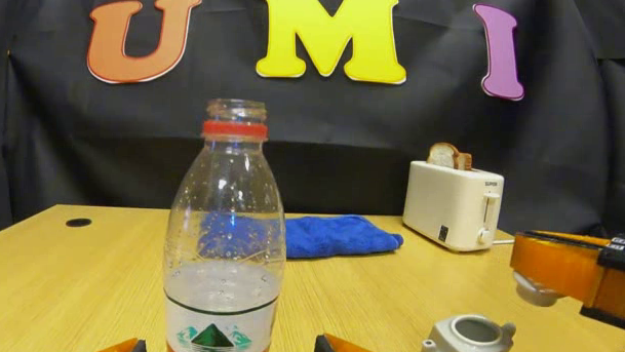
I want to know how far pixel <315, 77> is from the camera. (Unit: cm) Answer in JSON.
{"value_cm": 64.7}
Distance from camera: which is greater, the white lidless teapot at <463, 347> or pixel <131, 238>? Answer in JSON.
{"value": "pixel <131, 238>"}
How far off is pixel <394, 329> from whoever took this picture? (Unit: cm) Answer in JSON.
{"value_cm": 27.7}
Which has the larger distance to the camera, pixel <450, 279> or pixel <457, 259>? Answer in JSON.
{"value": "pixel <457, 259>"}
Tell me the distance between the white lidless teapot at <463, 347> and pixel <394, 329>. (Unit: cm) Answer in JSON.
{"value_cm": 12.0}
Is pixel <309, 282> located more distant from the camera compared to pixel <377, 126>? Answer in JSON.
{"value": false}
